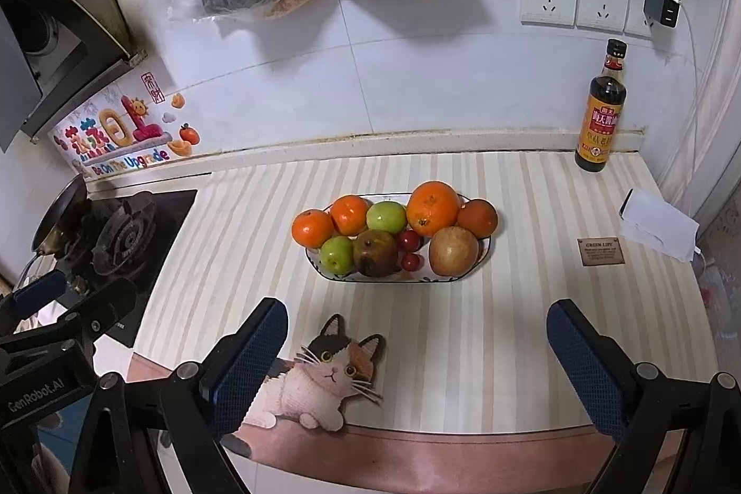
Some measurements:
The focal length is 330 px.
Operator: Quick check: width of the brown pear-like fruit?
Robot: Maybe 6.6 cm.
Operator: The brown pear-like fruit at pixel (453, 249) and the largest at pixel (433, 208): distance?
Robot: Somewhere around 6.8 cm.
